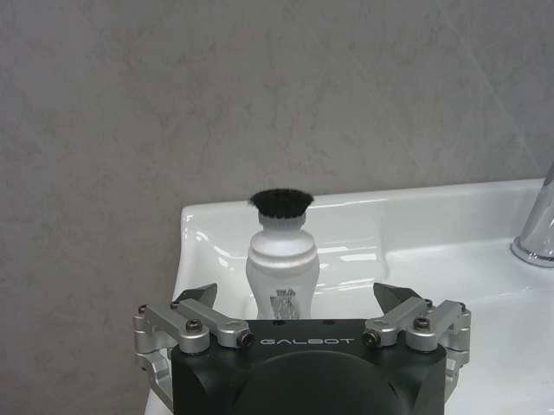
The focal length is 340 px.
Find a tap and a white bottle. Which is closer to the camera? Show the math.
Tap: at (533, 245), depth ≈ 37.4 cm
White bottle: at (283, 261), depth ≈ 18.1 cm
Depths: 18.1 < 37.4
Closer to the camera: white bottle
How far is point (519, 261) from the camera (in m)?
0.379
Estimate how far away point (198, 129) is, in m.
0.344
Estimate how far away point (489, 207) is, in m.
0.398
